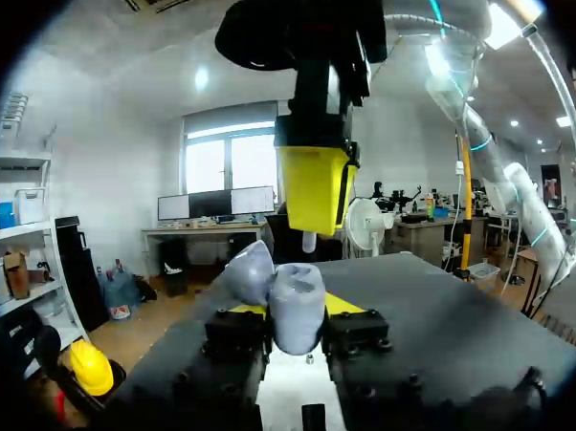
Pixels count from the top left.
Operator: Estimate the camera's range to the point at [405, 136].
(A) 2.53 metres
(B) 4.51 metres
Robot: A
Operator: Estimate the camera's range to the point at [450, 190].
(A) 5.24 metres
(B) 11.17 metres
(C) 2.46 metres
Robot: C
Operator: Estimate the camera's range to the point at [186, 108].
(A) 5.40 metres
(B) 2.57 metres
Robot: B
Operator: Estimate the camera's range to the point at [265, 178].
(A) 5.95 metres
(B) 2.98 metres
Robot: B
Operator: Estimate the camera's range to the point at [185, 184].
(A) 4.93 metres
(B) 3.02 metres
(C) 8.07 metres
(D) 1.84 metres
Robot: B
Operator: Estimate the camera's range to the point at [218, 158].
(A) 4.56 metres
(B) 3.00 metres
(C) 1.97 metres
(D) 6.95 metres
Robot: B
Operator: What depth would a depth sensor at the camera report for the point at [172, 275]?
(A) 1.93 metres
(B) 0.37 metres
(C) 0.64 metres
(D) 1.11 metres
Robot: A
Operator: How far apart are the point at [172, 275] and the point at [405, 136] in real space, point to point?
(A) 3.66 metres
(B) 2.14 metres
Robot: A
